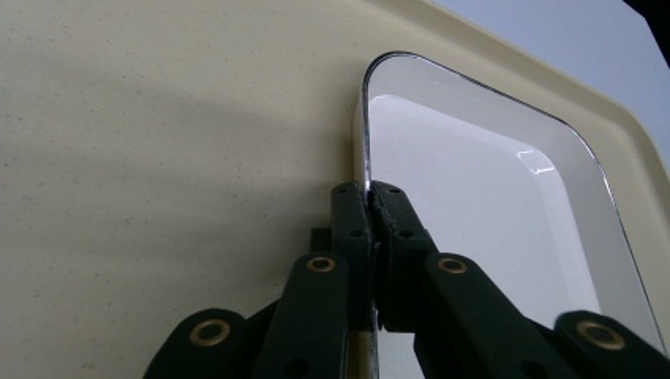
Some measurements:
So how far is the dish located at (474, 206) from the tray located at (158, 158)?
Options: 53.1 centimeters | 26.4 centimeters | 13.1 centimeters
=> 13.1 centimeters
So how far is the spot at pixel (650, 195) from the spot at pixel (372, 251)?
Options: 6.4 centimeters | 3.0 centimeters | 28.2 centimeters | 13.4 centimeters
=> 28.2 centimeters
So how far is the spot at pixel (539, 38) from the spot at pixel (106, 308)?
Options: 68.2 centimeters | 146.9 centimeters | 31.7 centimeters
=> 31.7 centimeters
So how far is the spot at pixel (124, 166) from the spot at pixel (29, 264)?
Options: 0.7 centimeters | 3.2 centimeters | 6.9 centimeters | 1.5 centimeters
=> 3.2 centimeters
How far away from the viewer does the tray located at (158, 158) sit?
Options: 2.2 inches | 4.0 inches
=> 4.0 inches
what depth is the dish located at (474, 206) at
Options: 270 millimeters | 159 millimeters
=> 159 millimeters
